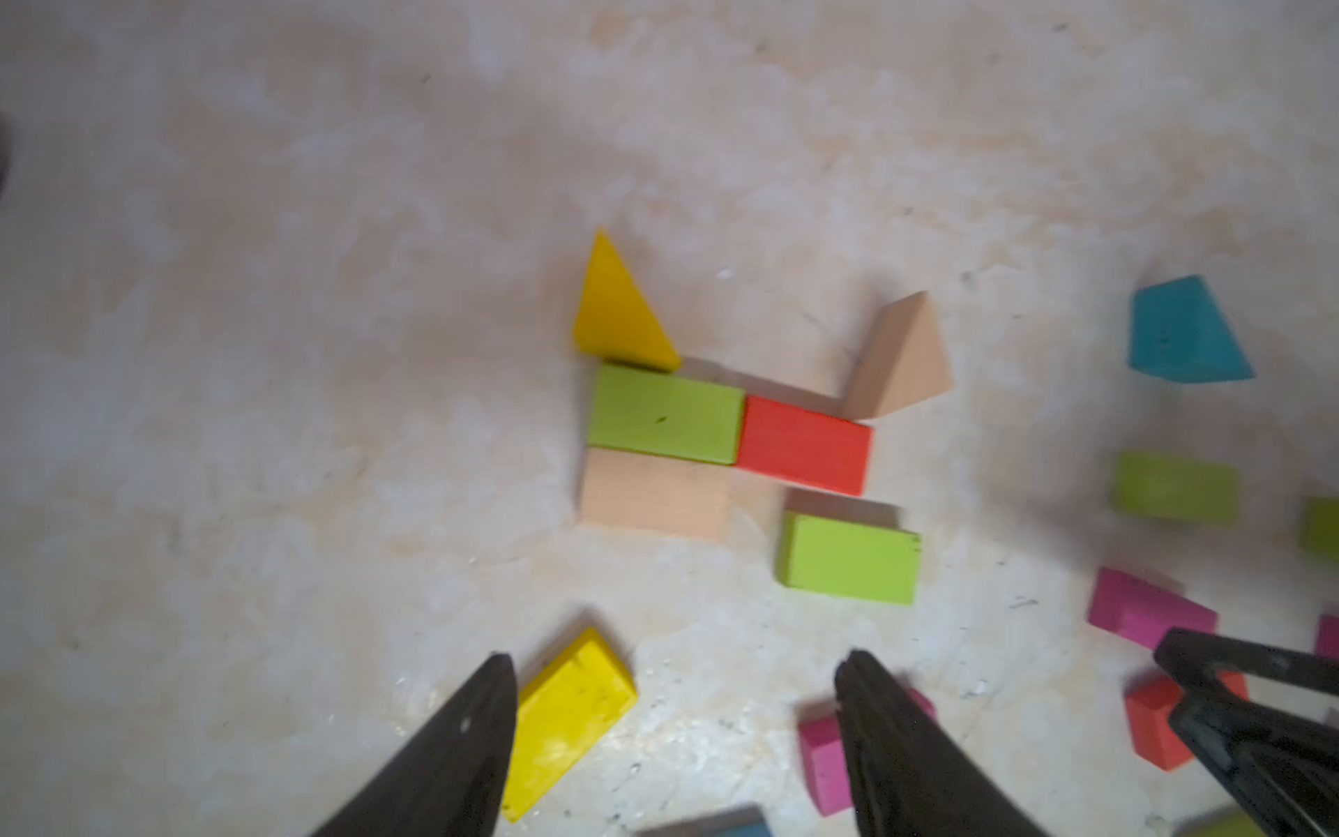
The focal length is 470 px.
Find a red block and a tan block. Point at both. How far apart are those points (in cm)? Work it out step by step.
Red block: at (797, 446), depth: about 19.8 cm
Tan block: at (667, 495), depth: about 18.7 cm
Gap in the image plane: about 5.7 cm
Depth gap = 19.8 - 18.7 = 1.1 cm
Straight-line distance = sqrt(gap in the image plane^2 + depth gap^2) = sqrt(5.7^2 + 1.1^2) = 5.8 cm
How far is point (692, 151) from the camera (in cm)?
21.0
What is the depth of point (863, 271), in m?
0.223
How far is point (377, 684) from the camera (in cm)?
17.8
